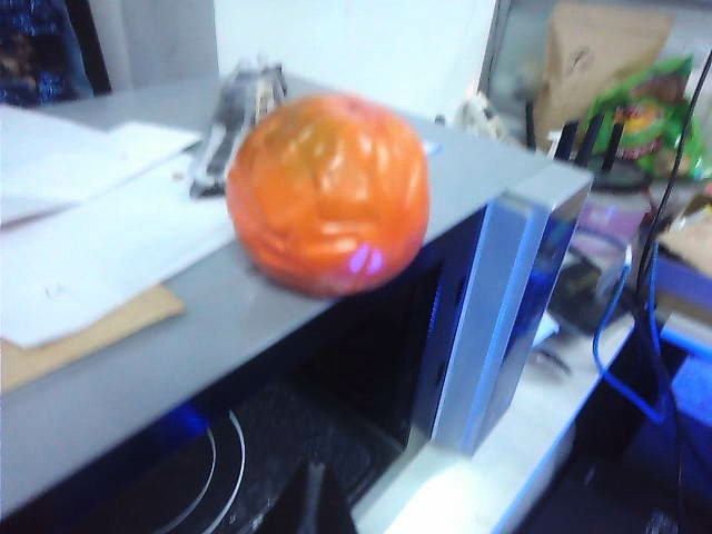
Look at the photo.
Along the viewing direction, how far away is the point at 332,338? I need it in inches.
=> 8.7
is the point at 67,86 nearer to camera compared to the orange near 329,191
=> no
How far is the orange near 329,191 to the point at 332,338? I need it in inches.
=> 3.2
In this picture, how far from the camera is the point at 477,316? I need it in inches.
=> 14.0
